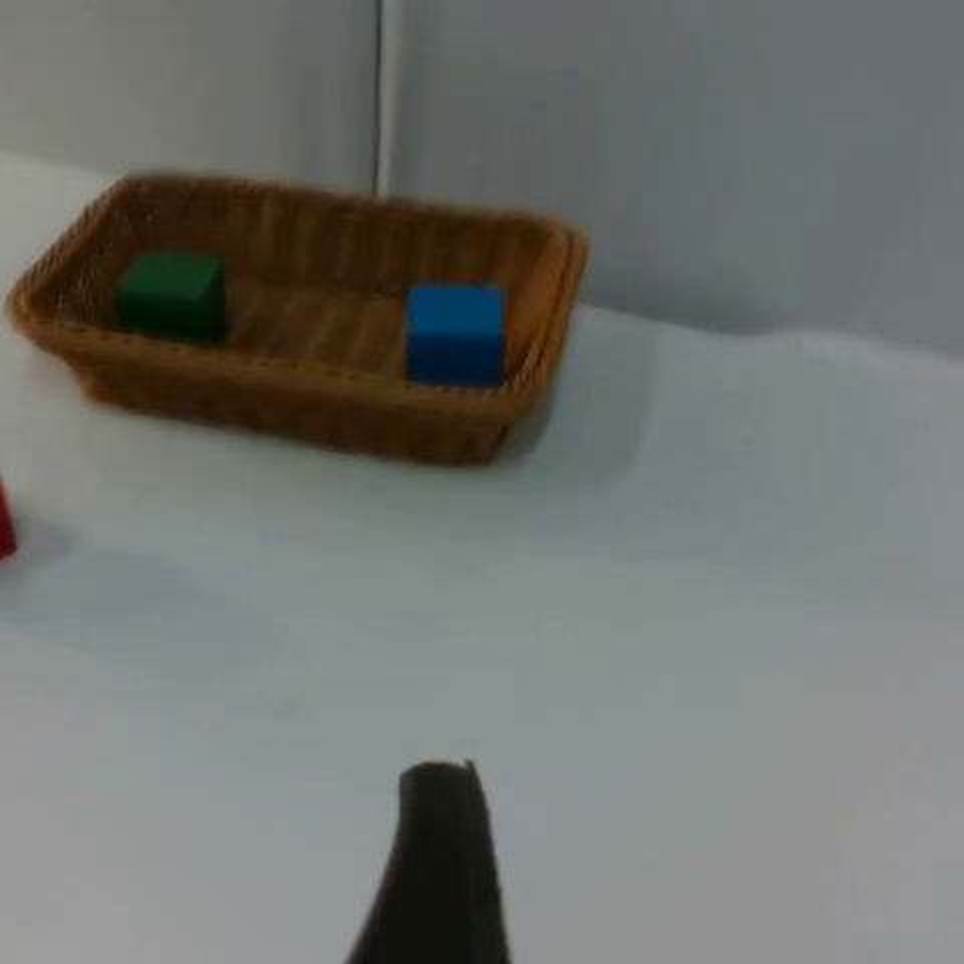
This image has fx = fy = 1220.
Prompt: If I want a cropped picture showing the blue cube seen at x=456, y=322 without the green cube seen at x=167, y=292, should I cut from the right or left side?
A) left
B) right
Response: A

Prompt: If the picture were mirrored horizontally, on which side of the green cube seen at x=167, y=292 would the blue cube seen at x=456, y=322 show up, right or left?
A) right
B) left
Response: B

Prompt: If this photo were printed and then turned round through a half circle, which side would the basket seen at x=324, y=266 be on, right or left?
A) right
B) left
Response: A

